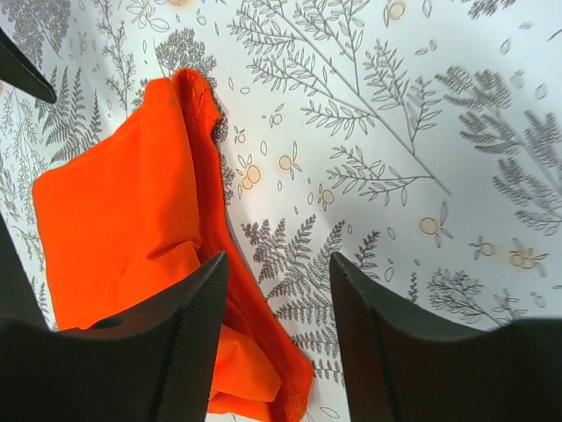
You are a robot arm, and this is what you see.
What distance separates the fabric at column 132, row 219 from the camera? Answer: 241 millimeters.
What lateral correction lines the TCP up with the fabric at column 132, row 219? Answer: 104 millimeters left.
